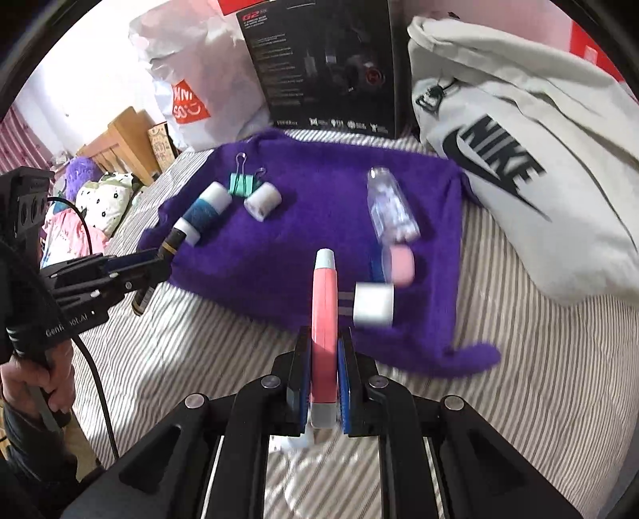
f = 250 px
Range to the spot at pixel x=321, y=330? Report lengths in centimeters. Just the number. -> 10.6
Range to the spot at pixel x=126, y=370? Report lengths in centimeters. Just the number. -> 20.4
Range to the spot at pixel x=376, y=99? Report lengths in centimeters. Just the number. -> 26.1
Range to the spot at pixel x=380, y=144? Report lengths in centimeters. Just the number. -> 30.7
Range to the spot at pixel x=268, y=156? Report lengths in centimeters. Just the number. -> 29.7
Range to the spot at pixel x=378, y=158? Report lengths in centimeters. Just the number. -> 24.6
